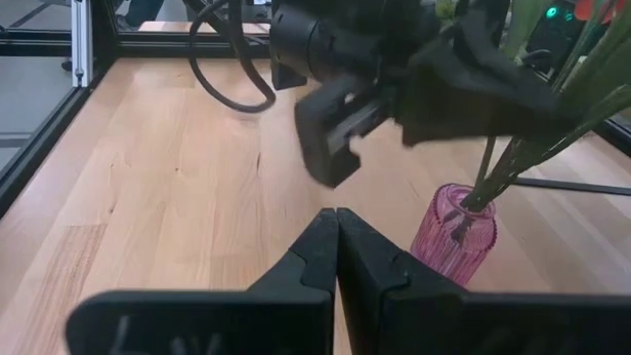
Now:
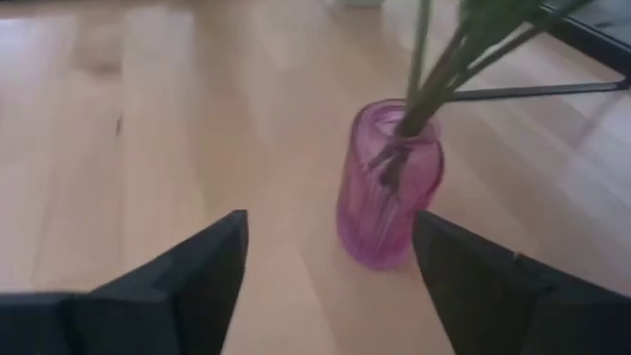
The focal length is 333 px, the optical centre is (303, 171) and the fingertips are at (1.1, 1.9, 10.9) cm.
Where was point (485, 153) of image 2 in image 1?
[530, 231]
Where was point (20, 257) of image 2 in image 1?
[203, 236]
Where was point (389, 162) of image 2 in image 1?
[458, 224]
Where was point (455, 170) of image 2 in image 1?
[504, 240]
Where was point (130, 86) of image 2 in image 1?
[265, 139]
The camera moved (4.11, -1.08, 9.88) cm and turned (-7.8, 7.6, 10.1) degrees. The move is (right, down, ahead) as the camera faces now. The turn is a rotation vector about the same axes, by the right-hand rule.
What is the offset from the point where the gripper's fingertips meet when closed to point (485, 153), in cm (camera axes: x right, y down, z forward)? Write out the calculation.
Same point in image 1: (530, 231)
Lens distortion: small, but the point shifts too little to triangulate reliably
Estimated depth ≈ 25.6 cm
Right of the camera = (x - centre x) * depth / focal length = (485 - 303) * 25.6 / 333 = 14.0 cm
Down from the camera = (y - centre y) * depth / focal length = (153 - 171) * 25.6 / 333 = -1.4 cm
From the fingertips = (right, down, depth) - fingertips = (14.0, -1.4, 25.6) - (1.1, 1.9, 10.9) = (12.9, -3.3, 14.7) cm
Between the fingers? no
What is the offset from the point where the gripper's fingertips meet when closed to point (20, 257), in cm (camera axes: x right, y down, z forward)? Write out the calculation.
Same point in image 1: (203, 236)
Lens distortion: small
With the camera's turn undone = (203, 236) rotated by (7.8, -7.6, -10.1) degrees = (165, 213)
Disparity in x = 165 - 20 = 145 px
Pixels from centre = 165 - 303 = -138 px
Depth = (focal length * move right - pixels from centre * move ahead) / disparity = (333 * 4.11 - (-138) * 9.88) / 145 = (1368.63 - (-1363.44)) / 145 = 2732.07 / 145 = 18.8 cm
Right of the camera ≈ -16.2 cm
Down from the camera ≈ 4.9 cm
From the fingertips = (right, down, depth) - fingertips = (-16.2, 4.9, 18.8) - (1.1, 1.9, 10.9) = (-17.3, 3.0, 7.9) cm
Between the fingers? no
